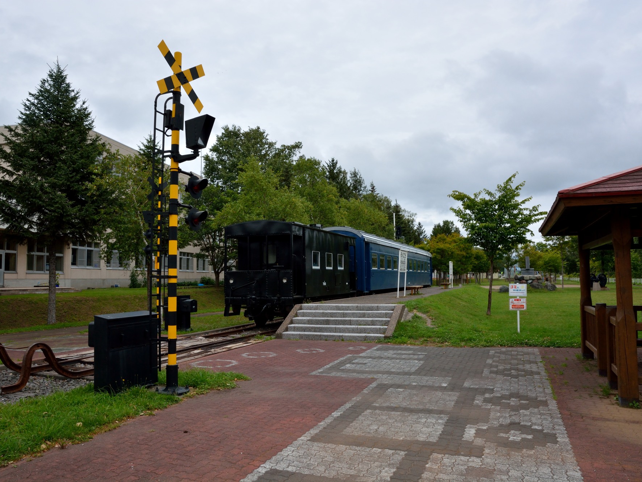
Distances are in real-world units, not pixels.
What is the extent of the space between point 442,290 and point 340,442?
2973cm

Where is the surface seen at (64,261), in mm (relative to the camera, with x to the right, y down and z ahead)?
(-18562, 1497, 35366)

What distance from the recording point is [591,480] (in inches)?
152

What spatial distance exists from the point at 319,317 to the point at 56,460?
979 centimetres

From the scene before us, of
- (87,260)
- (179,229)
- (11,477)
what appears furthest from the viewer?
(87,260)

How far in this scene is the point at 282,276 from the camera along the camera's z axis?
1500 cm

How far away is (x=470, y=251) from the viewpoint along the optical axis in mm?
46108

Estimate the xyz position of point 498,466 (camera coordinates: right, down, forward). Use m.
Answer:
(1.54, 1.94, 4.21)

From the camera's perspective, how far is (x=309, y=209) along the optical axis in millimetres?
29110

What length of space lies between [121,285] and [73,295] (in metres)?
15.2

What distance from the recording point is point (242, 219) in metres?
25.3

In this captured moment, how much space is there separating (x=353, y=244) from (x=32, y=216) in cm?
1307

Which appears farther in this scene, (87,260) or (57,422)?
(87,260)

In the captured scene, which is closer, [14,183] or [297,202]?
[14,183]

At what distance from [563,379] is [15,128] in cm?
2192

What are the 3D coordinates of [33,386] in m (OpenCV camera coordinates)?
(-4.38, 2.22, 7.43)

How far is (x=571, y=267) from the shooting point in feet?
179

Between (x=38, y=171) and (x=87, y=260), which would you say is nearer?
(x=38, y=171)

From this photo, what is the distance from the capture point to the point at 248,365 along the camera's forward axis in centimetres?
936

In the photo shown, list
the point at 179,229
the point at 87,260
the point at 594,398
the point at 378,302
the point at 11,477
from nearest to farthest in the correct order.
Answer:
the point at 11,477
the point at 594,398
the point at 378,302
the point at 179,229
the point at 87,260

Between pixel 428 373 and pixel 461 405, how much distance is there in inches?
80.8

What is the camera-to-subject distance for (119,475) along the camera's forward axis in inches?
162

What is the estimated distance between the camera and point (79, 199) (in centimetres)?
1982
